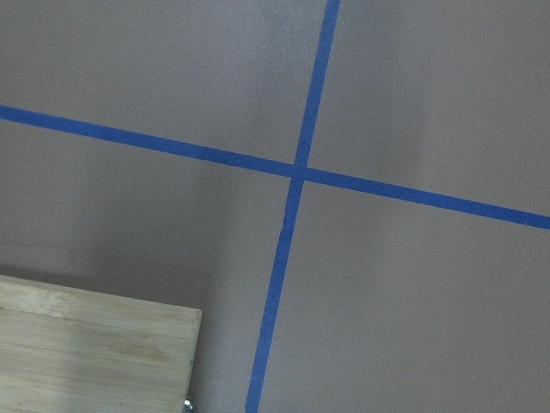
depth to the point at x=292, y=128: 12 inches.
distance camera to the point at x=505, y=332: 13 inches.
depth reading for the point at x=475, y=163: 13 inches.
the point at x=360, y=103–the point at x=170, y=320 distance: 9 inches.
